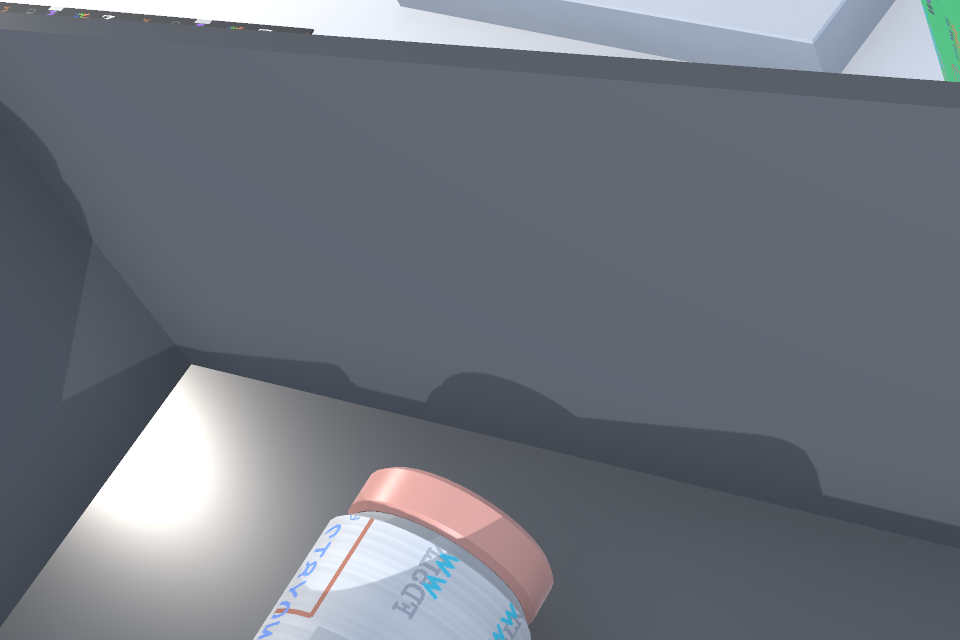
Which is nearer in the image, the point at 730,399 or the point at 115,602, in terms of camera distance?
the point at 730,399

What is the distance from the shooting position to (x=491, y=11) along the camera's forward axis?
71.7 centimetres

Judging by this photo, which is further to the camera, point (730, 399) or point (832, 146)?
point (730, 399)

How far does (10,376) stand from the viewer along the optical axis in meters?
0.591

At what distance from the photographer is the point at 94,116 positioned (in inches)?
21.00

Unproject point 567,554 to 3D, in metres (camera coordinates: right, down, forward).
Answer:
(0.026, 0.069, 0.527)

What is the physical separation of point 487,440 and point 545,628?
0.078m

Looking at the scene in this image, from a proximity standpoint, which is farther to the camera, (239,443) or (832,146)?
(239,443)

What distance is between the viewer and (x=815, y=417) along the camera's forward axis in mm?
459

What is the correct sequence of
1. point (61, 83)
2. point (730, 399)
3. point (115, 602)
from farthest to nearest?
1. point (115, 602)
2. point (61, 83)
3. point (730, 399)

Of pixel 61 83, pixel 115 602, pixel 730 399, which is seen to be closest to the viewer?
pixel 730 399

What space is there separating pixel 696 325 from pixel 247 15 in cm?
41.1

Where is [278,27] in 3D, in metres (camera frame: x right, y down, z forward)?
(-0.085, -0.124, 0.757)

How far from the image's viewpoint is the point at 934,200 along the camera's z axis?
36.7 cm

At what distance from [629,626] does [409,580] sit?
7.4 cm

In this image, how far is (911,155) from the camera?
36.0cm

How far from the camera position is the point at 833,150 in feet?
1.217

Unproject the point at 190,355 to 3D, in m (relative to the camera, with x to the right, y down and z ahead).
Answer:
(-0.105, 0.013, 0.648)

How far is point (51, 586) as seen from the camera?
0.606m

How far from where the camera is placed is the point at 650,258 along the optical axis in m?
0.439

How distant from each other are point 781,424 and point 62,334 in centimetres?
25.9

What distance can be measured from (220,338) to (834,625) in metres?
0.246

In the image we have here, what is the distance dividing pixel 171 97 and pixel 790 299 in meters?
0.186
